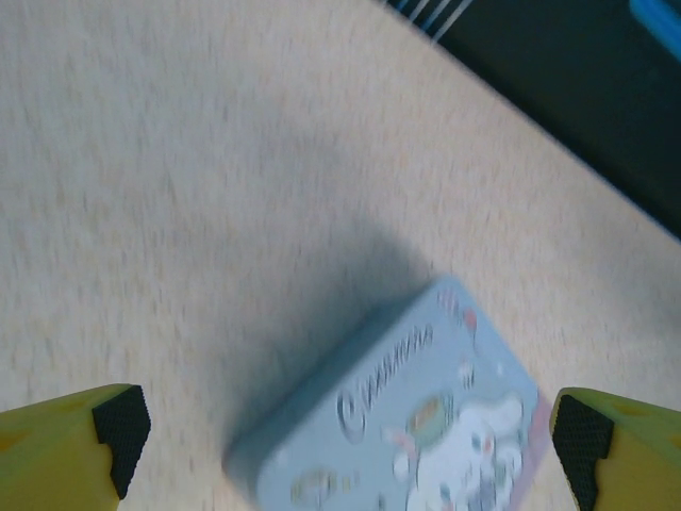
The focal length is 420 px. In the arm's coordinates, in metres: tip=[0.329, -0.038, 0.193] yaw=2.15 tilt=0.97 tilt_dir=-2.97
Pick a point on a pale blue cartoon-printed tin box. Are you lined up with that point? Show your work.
Pale blue cartoon-printed tin box: pixel (421, 417)
Where the gripper would land, going straight down: (193, 415)
Offset right in the image ≈ 0.106 m
Offset up in the image ≈ 0.000 m
Image right, in the arm's axes = (cos(yaw), sin(yaw)) = (cos(2.15), sin(2.15)) = (-0.547, 0.837)
Image up, in the arm's axes = (-sin(yaw), cos(yaw)) = (-0.837, -0.547)
Move = offset right × image right + offset up × image up = 0.106 × (-0.547, 0.837) + 0.000 × (-0.837, -0.547) = (-0.058, 0.089) m
Goal = tip + move = (0.329, -0.038) + (-0.058, 0.089) = (0.271, 0.051) m
Length of the move = √((-0.058)² + 0.089²) = 0.106 m
Lined up (within 0.02 m)? 0.106 ≥ 0.02, so no
